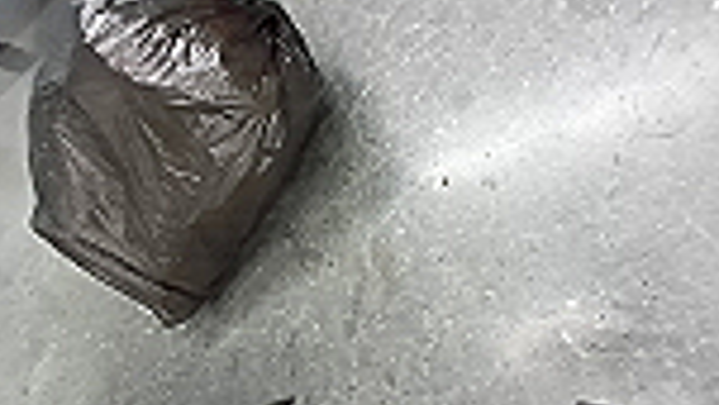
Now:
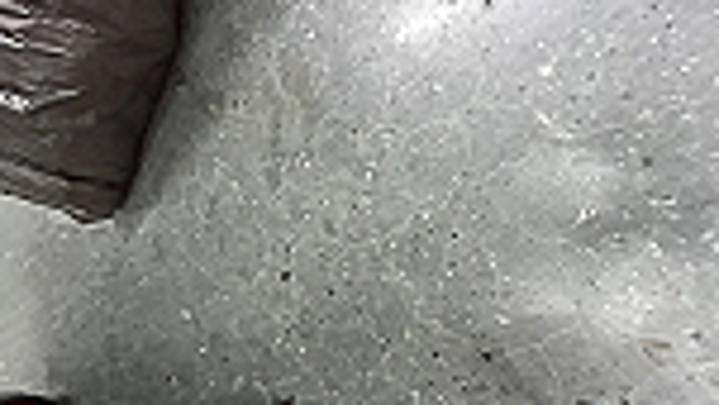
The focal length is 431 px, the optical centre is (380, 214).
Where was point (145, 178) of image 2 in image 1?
[239, 302]
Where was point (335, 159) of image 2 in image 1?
[404, 327]
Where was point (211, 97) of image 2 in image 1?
[311, 254]
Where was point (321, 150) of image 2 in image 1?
[394, 317]
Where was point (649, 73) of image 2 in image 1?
[644, 325]
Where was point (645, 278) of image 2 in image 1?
out of view
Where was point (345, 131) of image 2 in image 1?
[415, 307]
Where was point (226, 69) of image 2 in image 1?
[327, 237]
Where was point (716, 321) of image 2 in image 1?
out of view
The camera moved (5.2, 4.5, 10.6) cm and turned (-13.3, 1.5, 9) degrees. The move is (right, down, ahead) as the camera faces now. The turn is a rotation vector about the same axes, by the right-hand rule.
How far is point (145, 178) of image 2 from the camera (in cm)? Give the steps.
In image 1: (239, 302)
Lens distortion: small
Corrected for the turn = (239, 302) rotated by (13.3, -1.5, -9) degrees = (238, 223)
Shift in x = 238 - 145 = 93 px
Pixels from centre = 238 - 380 = -142 px
Depth = (focal length · move right - pixels from centre · move ahead) / shift = (431 · 5.2 - (-142) · 10.6) / 93 = (2241.2 - (-1505.2)) / 93 = 3746.4 / 93 = 40.3 cm
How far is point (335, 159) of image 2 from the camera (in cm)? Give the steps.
In image 1: (404, 327)
Lens distortion: small
Corrected for the turn = (404, 327) rotated by (13.3, -1.5, -9) degrees = (401, 221)
Shift in x = 401 - 335 = 66 px
Pixels from centre = 401 - 380 = 21 px
Depth = (focal length · move right - pixels from centre · move ahead) / shift = (431 · 5.2 - 21 · 10.6) / 66 = (2241.2 - 222.6) / 66 = 2018.6 / 66 = 30.6 cm
